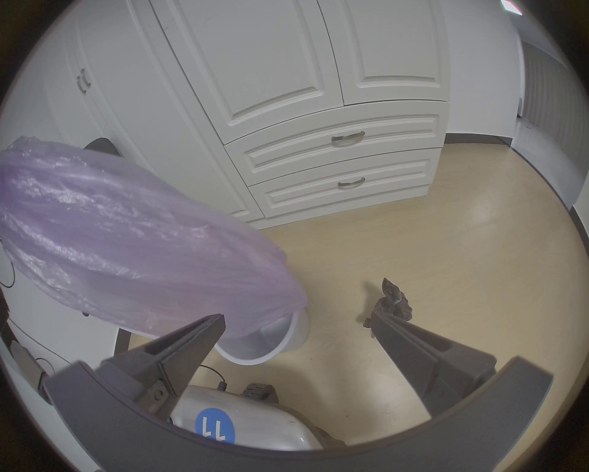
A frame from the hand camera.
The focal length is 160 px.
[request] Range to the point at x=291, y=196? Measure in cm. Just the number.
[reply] 64.3
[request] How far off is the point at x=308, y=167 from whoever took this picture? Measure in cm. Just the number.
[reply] 54.0
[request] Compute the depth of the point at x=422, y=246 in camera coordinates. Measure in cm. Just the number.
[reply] 50.9
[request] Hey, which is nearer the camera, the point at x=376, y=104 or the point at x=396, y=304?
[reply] point at x=396, y=304
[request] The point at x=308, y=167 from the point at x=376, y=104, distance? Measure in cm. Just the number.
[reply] 30.4
